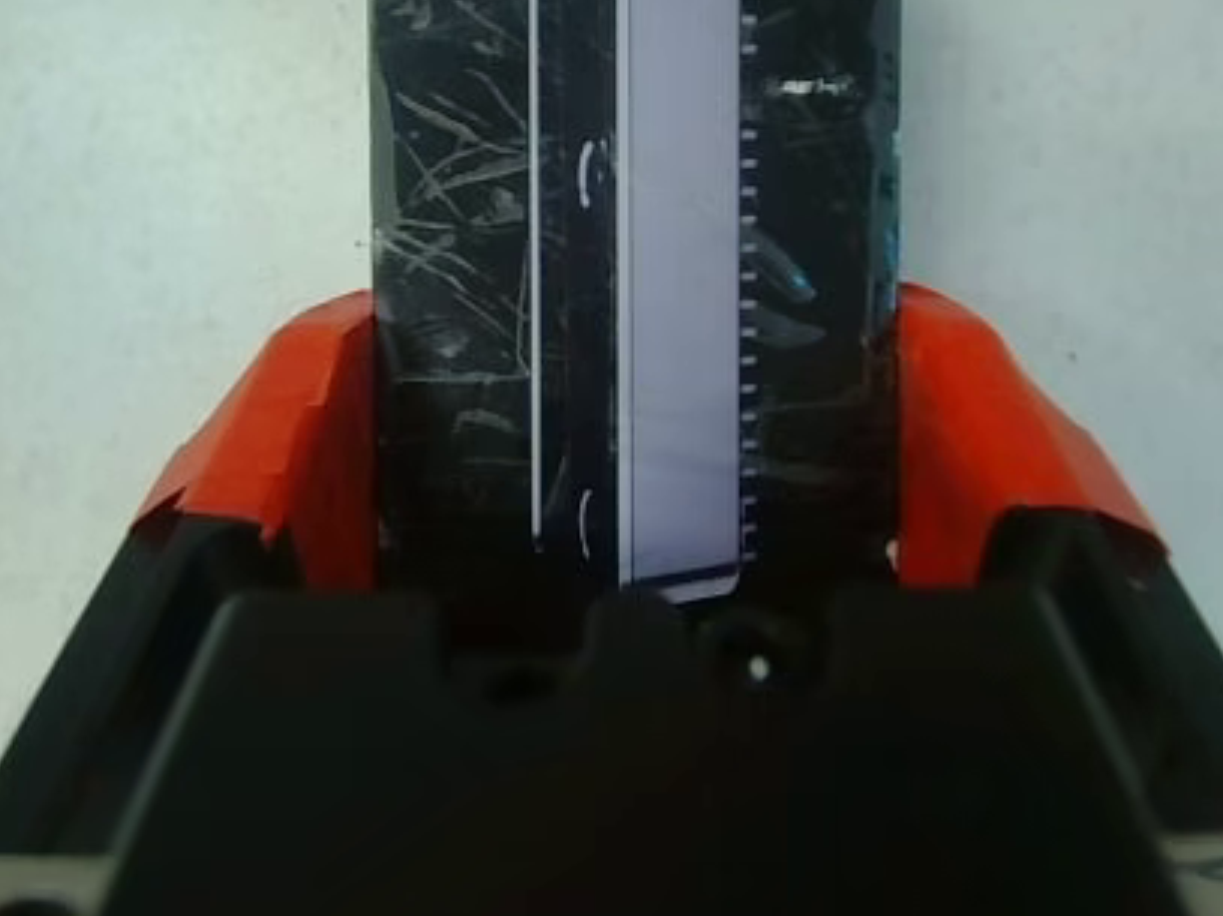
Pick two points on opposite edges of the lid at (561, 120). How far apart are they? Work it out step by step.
True size ≈ 6.1 cm
Edges: (374, 120), (896, 120)
Size in pixels = 896 - 374 = 522 px
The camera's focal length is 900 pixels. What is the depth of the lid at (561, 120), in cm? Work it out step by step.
Depth = focal length × true size / size in pixels = 900 × 6.1 / 522 = 10.5 cm
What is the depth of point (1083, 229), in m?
0.143
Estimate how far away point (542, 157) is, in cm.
10.3
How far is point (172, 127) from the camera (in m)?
0.149
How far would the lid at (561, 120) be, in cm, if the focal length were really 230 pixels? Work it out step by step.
Depth = focal length × true size / size in pixels = 230 × 6.1 / 522 = 2.7 cm
